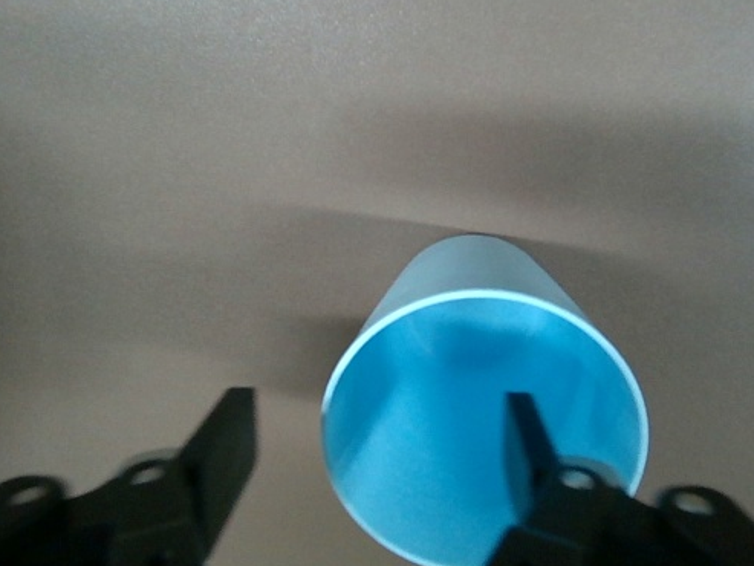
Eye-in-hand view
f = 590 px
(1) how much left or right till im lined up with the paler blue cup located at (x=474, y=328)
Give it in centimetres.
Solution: 3.2 centimetres to the right
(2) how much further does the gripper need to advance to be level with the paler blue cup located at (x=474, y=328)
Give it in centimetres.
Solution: about 5.8 centimetres
